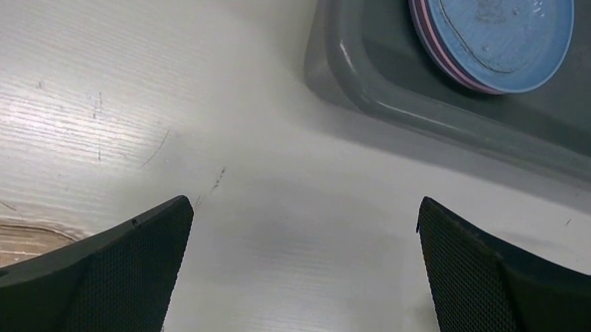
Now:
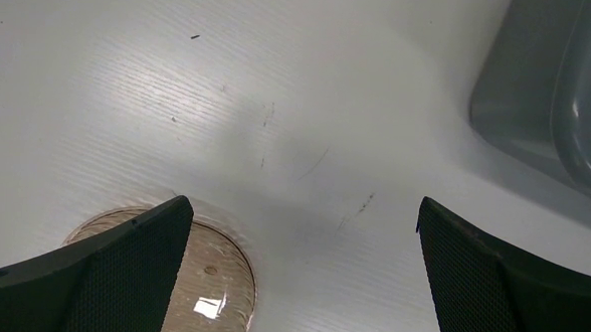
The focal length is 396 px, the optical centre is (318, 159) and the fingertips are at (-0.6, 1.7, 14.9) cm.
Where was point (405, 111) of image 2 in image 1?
[241, 82]
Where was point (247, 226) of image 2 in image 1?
[95, 223]
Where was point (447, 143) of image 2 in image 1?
[290, 107]
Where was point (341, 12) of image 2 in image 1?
out of view
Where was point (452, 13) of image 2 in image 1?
out of view
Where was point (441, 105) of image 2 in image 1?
[277, 71]
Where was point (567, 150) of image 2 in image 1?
[351, 87]
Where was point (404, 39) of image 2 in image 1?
[227, 13]
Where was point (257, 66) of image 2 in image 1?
[75, 58]
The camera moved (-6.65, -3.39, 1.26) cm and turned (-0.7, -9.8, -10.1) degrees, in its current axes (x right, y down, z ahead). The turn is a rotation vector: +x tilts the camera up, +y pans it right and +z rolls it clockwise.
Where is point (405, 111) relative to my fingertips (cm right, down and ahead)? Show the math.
Match in image 1: (241, 82)
Lens distortion: small
Corrected for the turn = (241, 82) rotated by (0.7, 9.8, 10.1) degrees = (324, 72)
Shift in x = 324 − 405 = -81 px
Pixels from centre = 324 − 318 = 6 px
Depth = (focal length × move right − pixels from centre × move ahead) / shift = (396 × (-6.65) − 6 × 1.26) / (-81) = (-2633.4 − 7.56) / (-81) = -2640.96 / (-81) = 32.6 cm
Right of the camera = (x − centre x) × depth / focal length = (405 − 318) × 32.6 / 396 = 7.2 cm
Down from the camera = (y − centre y) × depth / focal length = (111 − 159) × 32.6 / 396 = -4.0 cm
From the fingertips = (right, down, depth) − fingertips = (7.2, -4.0, 32.6) − (-0.6, 1.7, 14.9) = (7.8, -5.7, 17.7) cm
Between the fingers? no
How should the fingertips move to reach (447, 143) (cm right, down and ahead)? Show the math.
Match in image 1: (290, 107)
Lens distortion: small
Corrected for the turn = (290, 107) rotated by (0.7, 9.8, 10.1) degrees = (368, 104)
Shift in x = 368 − 447 = -79 px
Pixels from centre = 368 − 318 = 50 px
Depth = (focal length × move right − pixels from centre × move ahead) / shift = (396 × (-6.65) − 50 × 1.26) / (-79) = (-2633.4 − 63) / (-79) = -2696.4 / (-79) = 34.1 cm
Right of the camera = (x − centre x) × depth / focal length = (447 − 318) × 34.1 / 396 = 11.1 cm
Down from the camera = (y − centre y) × depth / focal length = (143 − 159) × 34.1 / 396 = -1.4 cm
From the fingertips = (right, down, depth) − fingertips = (11.1, -1.4, 34.1) − (-0.6, 1.7, 14.9) = (11.7, -3.1, 19.2) cm
Between the fingers? no
